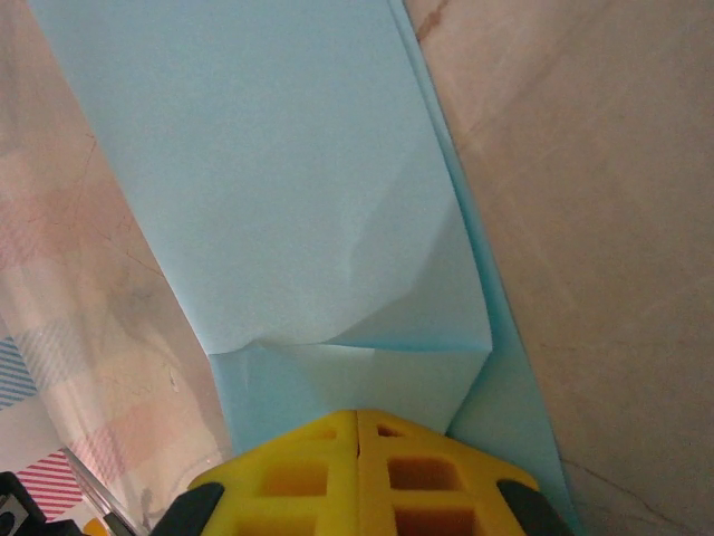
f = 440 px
### Report the horizontal and vertical correction that brings the gripper in line with the folded paper located at (291, 166). Use mm. Leave out the unit. Positive means left and up.
[12, 54]

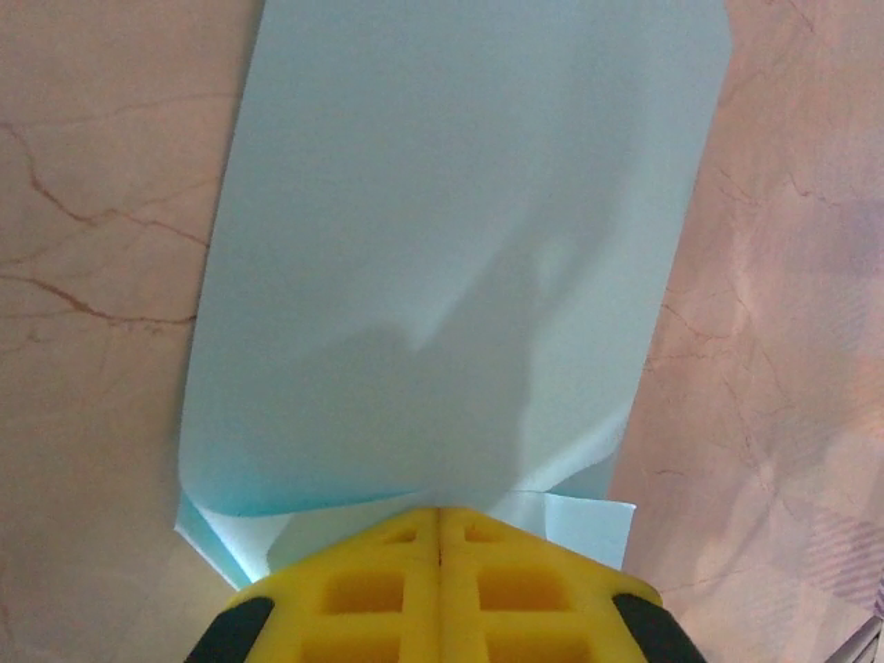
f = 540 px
### Report the horizontal and vertical correction that brings the gripper in line with the folded blue paper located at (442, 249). Use mm. Leave out the unit. Use signs: + is left and up.
[-1, 47]

